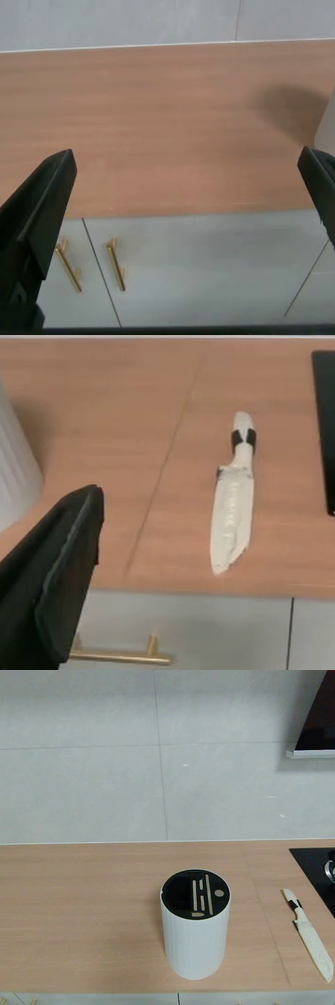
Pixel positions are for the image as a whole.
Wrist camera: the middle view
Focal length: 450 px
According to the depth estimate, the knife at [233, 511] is 470 mm from the camera.
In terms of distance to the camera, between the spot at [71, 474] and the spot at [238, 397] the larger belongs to the spot at [238, 397].
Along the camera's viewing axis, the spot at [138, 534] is 482 mm out.
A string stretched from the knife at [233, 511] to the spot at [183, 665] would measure 226 mm.
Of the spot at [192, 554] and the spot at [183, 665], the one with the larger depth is the spot at [183, 665].
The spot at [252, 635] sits 488 mm from the camera.
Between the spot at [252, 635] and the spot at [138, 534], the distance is 167 mm.
